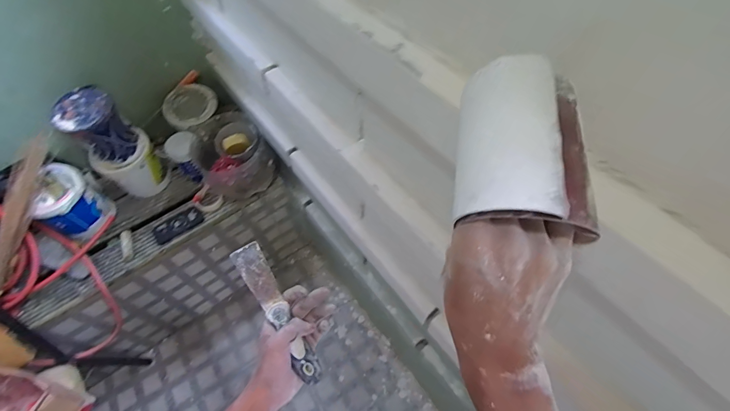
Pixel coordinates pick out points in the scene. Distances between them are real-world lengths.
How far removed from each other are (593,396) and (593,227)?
38.6 cm

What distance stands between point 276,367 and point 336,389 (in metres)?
1.129

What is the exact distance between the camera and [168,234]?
3.977 feet

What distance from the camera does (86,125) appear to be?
100.8 cm

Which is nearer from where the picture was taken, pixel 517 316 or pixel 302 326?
pixel 517 316

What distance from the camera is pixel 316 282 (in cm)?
167.7

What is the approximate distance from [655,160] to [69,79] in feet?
5.172

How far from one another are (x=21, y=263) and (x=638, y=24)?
1502 millimetres

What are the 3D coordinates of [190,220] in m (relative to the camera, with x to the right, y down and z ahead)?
(-0.598, 0.052, 1.233)

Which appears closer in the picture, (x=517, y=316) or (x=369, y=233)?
(x=517, y=316)

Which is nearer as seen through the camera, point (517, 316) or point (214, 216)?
point (517, 316)

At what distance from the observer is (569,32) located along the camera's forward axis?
275 millimetres

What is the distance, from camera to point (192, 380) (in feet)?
4.727

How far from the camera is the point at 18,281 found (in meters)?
1.077

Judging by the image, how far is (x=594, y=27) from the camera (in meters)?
0.269

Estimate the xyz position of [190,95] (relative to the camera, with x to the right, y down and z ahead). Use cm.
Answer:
(-62.6, -39.5, 128.6)

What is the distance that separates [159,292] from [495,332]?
137.9 cm

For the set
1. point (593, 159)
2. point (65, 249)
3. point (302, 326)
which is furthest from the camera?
point (65, 249)

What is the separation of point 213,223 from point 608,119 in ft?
3.983

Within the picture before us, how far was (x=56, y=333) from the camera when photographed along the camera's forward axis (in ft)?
3.584

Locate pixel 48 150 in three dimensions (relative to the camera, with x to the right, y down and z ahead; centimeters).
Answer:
(-93.0, -16.1, 105.4)

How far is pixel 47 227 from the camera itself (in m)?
1.098

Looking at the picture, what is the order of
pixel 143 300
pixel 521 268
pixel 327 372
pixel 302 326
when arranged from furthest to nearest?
pixel 327 372 > pixel 143 300 > pixel 302 326 > pixel 521 268
